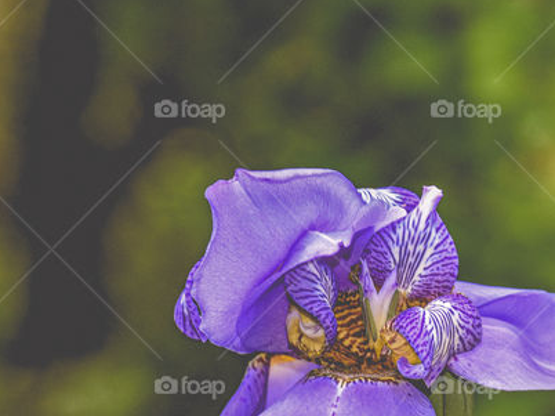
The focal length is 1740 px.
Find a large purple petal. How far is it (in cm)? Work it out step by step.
Pixel: (269, 250)
Endpoints: (189, 333), (341, 176)
Apparent size = sqrt((341 - 189)^2 + (333 - 176)^2) = 219 px
True size: about 4.3 cm
Depth = focal length * true size / apparent size = 1740 * 4.3 / 219 = 34.2 cm
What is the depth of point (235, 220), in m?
0.34
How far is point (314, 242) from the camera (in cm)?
34.0
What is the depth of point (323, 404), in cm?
34.8
